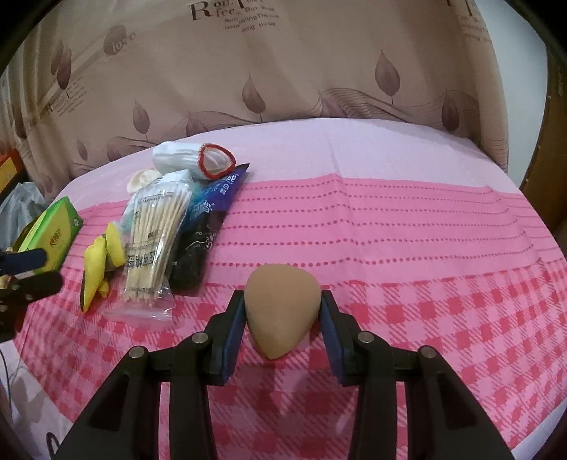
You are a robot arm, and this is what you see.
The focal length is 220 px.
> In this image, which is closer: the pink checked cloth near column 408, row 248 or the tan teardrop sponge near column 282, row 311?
tan teardrop sponge
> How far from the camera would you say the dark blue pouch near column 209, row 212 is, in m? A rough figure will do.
0.18
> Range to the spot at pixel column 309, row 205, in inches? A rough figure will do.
8
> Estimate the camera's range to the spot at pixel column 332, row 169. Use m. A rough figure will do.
0.24
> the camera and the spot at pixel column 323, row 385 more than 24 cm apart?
no
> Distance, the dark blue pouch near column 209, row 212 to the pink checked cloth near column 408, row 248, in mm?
170
